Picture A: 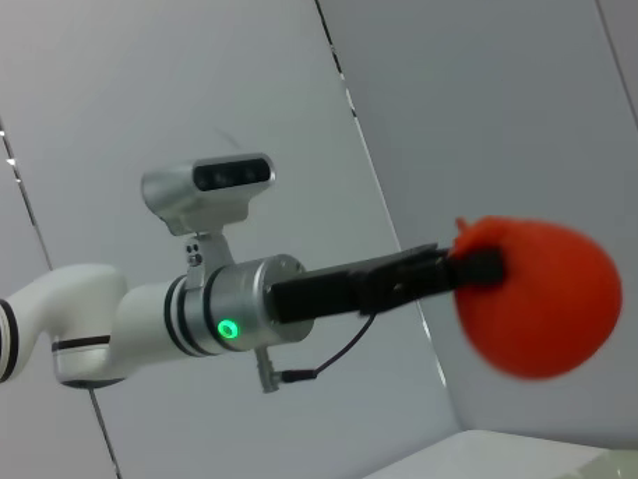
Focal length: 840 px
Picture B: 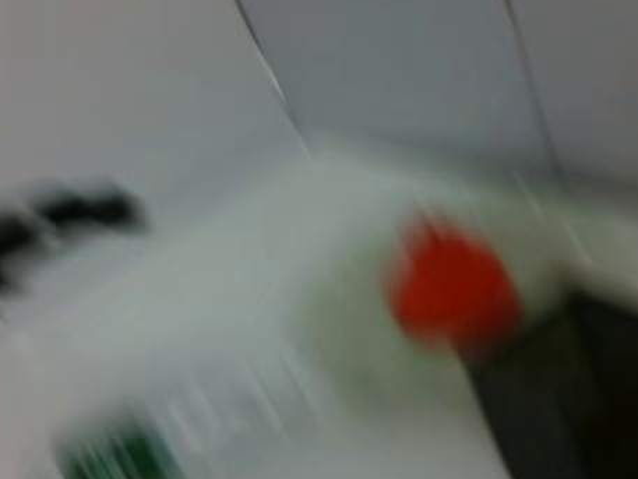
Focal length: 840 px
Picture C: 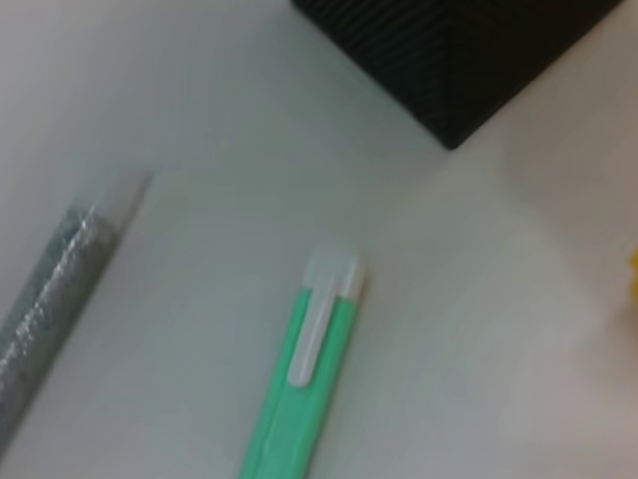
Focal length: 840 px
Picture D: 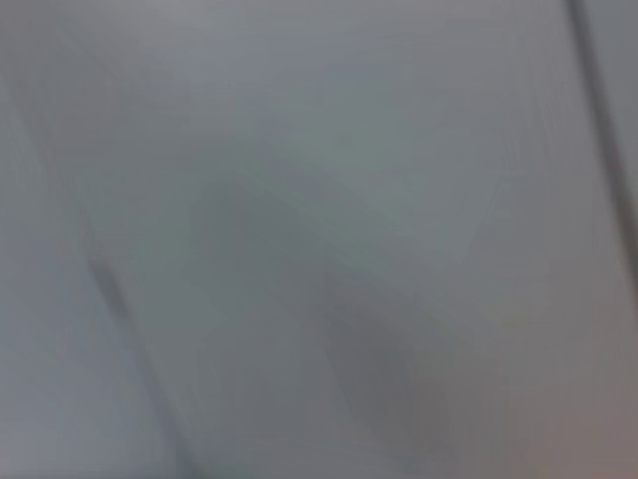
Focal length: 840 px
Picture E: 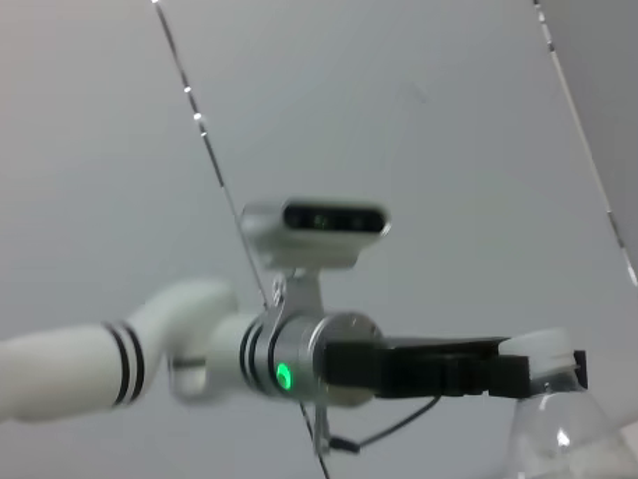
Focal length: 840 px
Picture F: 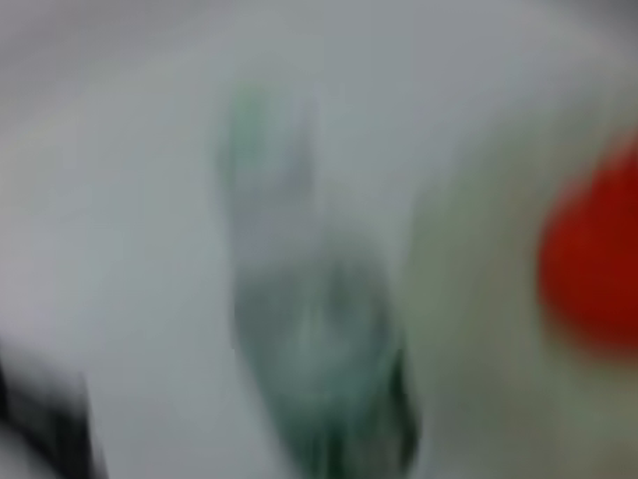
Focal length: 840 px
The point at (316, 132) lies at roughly 662 millimeters from the camera.
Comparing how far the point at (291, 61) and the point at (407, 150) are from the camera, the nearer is the point at (407, 150).
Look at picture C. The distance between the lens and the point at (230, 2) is 261 millimeters.
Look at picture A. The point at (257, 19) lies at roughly 1014 millimeters from the camera.
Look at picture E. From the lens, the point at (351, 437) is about 913 millimeters away.
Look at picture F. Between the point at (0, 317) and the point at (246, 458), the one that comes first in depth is the point at (246, 458).
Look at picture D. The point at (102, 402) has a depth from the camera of 703 millimeters.
